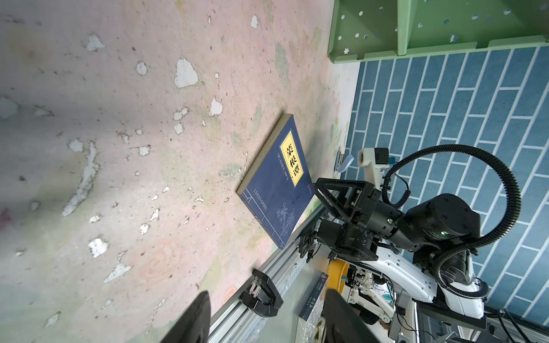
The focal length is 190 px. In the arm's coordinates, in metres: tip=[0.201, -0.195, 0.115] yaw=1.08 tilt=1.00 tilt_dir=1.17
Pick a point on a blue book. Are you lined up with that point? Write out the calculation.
Blue book: at (275, 191)
Going straight down, the gripper lands at: (146, 228)
Gap right in the image: about 0.172 m
Gap up in the image: about -0.031 m (measured parallel to the ground, though from here the point appears above the landing spot)
Image right, in the arm's axes = (cos(yaw), sin(yaw)) = (cos(1.08), sin(1.08)) = (0.471, 0.882)
Image up, in the arm's axes = (-sin(yaw), cos(yaw)) = (-0.882, 0.471)
Move = gap right * image right + gap up * image up = 0.172 * (0.471, 0.882) + (-0.031) * (-0.882, 0.471) = (0.108, 0.137) m
New position = tip + move = (0.201, -0.195) + (0.108, 0.137) = (0.309, -0.058) m
Distance to move = sqrt(0.108^2 + 0.137^2) = 0.174 m
Lined up (within 0.02 m)? 0.174 >= 0.02, so no
